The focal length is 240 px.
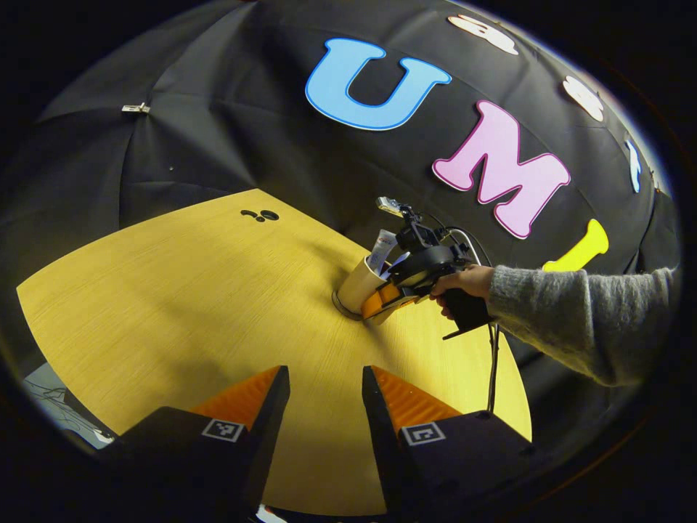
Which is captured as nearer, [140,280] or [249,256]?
[140,280]

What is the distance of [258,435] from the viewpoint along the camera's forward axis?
6.5cm

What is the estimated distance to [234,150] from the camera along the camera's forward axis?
0.59 meters

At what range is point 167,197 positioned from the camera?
1.980 ft

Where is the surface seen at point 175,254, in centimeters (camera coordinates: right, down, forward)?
(-30.0, -1.6, 32.3)

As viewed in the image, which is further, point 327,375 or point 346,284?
point 346,284

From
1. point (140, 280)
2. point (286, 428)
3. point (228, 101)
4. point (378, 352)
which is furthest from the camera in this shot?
point (228, 101)

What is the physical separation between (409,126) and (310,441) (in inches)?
28.55

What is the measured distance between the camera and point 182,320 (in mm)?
245

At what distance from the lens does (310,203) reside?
0.71 m

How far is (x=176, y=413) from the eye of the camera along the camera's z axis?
60mm

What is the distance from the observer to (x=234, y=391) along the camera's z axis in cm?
10.1

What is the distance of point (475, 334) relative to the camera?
66.7 cm

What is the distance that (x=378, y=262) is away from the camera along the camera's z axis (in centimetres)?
42.0

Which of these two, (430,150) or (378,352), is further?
(430,150)

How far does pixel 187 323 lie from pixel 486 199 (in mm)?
720

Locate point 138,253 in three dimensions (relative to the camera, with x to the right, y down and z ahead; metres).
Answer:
(-0.351, -0.018, 0.271)

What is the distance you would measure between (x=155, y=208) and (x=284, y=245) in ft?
1.75

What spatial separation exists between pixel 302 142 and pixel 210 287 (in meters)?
0.50

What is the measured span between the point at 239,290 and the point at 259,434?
12.74 inches

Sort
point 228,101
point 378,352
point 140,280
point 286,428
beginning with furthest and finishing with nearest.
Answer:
point 228,101 → point 378,352 → point 140,280 → point 286,428

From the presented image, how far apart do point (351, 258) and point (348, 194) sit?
8.48 inches

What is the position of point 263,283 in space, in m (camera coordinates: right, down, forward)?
(-0.154, 0.045, 0.399)
